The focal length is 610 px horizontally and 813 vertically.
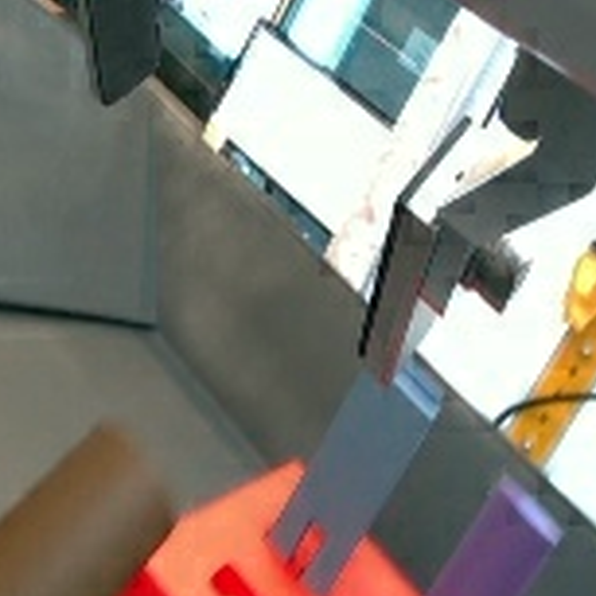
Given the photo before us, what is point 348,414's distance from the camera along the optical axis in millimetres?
332

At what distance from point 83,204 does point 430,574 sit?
1.248 ft

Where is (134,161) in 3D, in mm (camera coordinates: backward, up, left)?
(-615, 106, 170)

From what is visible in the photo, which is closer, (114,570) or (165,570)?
(114,570)

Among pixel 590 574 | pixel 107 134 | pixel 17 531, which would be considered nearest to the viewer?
pixel 17 531

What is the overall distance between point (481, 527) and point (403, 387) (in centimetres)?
6.3

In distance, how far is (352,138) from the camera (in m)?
2.281

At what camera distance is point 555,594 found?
1.641 feet

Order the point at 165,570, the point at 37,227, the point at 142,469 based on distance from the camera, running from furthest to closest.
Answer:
the point at 37,227
the point at 165,570
the point at 142,469

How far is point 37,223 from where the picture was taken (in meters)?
0.464

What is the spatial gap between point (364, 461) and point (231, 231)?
0.328 meters

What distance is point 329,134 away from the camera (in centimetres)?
230.1

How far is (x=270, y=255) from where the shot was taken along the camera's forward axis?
60.5cm

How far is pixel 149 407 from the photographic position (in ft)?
1.579

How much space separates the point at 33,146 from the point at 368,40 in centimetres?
359.7

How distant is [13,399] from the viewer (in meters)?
0.359

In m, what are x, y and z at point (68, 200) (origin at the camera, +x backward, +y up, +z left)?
(-0.506, 0.064, 0.199)

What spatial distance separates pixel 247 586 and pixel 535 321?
169.7cm

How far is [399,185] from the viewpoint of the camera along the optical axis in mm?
622

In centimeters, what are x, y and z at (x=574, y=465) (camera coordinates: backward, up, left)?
(-206.5, -40.3, -87.4)

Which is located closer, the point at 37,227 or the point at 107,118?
the point at 37,227

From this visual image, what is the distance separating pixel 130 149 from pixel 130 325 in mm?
140

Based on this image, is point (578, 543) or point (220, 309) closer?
point (578, 543)
